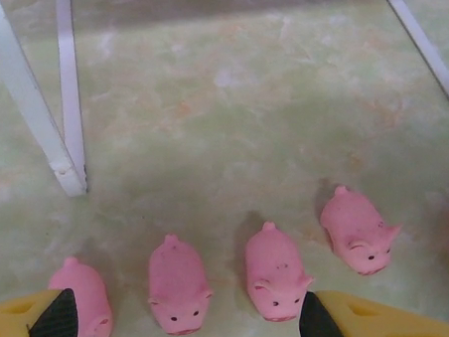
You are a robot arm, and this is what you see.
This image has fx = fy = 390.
depth at the shelf leg @ (x=18, y=84) (meters) = 0.152
offset from gripper axis to the shelf leg @ (x=18, y=84) (meters) = left: 0.068 / up: 0.025
